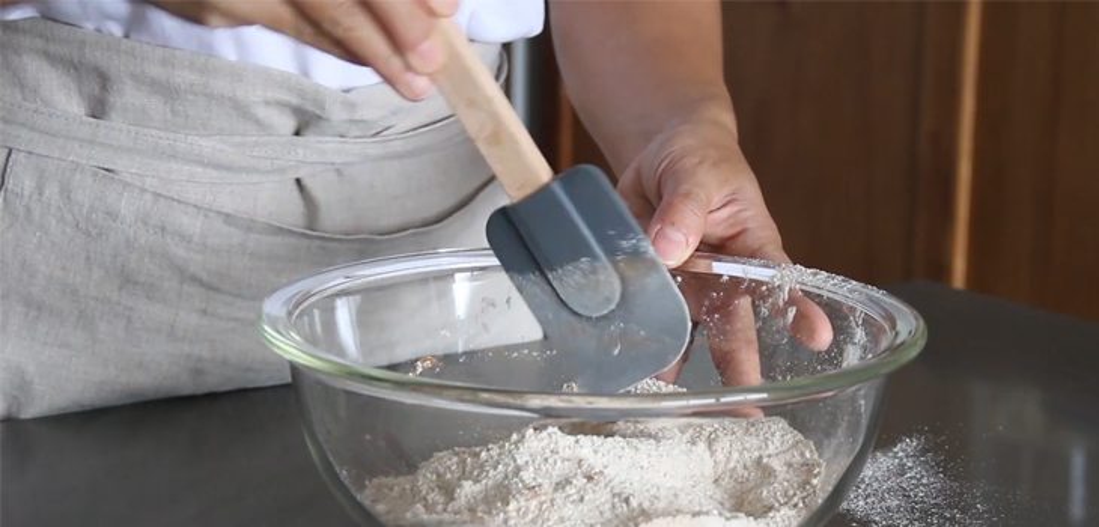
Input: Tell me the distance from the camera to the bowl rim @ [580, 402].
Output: That's 76.4 cm.
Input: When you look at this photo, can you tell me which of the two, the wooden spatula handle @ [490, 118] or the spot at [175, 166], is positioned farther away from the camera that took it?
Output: The spot at [175, 166] lies farther out.
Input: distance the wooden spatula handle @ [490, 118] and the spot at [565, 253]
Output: ~6.6 cm
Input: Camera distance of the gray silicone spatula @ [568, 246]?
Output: The depth is 87.6 cm.
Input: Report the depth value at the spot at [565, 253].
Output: Around 87.9 cm.
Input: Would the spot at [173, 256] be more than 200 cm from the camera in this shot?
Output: no
